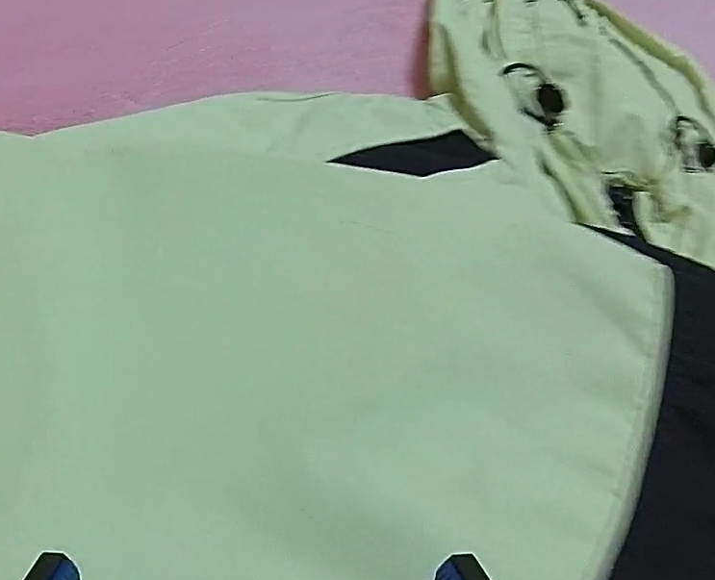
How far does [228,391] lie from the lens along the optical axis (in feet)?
0.597

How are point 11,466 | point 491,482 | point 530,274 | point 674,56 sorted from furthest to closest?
1. point 674,56
2. point 530,274
3. point 491,482
4. point 11,466

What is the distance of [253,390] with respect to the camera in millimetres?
184

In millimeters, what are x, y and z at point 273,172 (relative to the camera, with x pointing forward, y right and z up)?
(247, -34, 50)

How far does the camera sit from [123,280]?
19.9cm

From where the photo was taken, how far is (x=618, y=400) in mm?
211

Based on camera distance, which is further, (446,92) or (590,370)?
(446,92)

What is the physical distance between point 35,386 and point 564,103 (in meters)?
0.308

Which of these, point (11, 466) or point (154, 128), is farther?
point (154, 128)

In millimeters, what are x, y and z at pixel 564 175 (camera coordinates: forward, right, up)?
(291, 107, 62)

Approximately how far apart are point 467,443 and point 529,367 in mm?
42

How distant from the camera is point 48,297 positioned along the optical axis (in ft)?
0.611

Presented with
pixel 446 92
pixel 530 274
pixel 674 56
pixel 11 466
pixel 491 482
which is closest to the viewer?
pixel 11 466

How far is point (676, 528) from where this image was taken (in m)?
0.186

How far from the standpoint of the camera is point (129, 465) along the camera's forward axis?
0.522 feet

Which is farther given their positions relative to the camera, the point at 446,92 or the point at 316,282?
the point at 446,92

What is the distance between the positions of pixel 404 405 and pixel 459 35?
0.751 ft

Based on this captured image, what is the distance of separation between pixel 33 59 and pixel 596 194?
0.320 meters

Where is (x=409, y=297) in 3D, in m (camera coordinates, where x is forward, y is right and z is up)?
(0.220, 0.019, -0.003)

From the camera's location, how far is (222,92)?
29.3cm

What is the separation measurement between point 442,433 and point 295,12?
0.298m

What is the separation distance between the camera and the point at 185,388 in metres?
0.179

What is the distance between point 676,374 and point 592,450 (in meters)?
0.061
